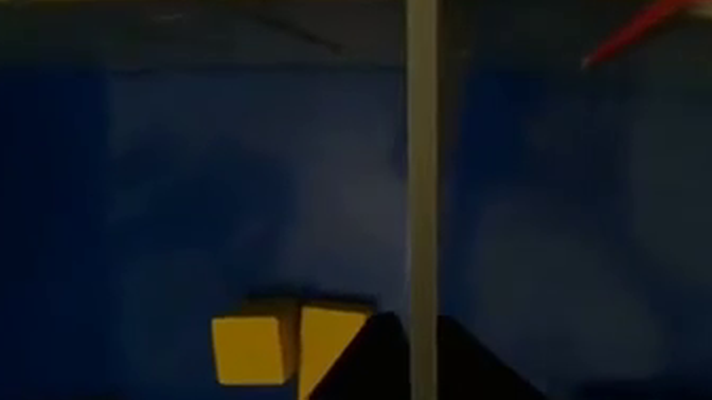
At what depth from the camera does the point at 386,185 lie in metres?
0.221

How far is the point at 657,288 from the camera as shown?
0.716 feet

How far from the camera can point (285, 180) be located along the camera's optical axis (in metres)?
0.227

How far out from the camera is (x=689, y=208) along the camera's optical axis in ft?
0.701

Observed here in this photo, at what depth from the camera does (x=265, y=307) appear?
0.729 feet

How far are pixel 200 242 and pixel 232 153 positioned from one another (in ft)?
0.108

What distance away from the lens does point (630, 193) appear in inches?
8.50

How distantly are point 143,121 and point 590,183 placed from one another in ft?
0.485

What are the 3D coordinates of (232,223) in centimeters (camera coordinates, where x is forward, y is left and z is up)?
(23.2, 4.2, -0.8)

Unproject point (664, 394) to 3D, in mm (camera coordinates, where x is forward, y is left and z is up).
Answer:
(221, -100, -63)

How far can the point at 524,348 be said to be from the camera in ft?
0.746

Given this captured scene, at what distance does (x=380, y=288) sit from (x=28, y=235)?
0.421ft

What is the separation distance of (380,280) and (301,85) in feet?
0.223

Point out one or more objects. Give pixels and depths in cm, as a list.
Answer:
- short divider (422, 159): 6.8 cm

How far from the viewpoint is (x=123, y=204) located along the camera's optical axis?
0.780 ft
